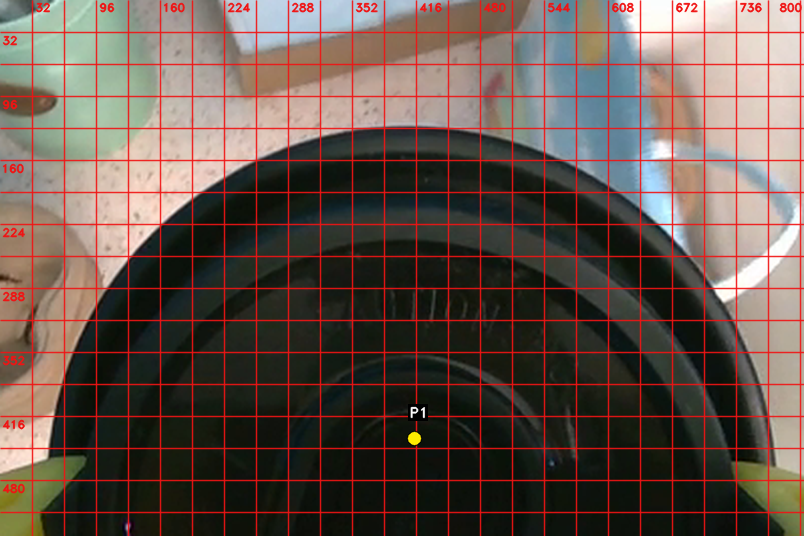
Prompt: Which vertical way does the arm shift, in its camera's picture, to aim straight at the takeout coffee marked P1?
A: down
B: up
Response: B

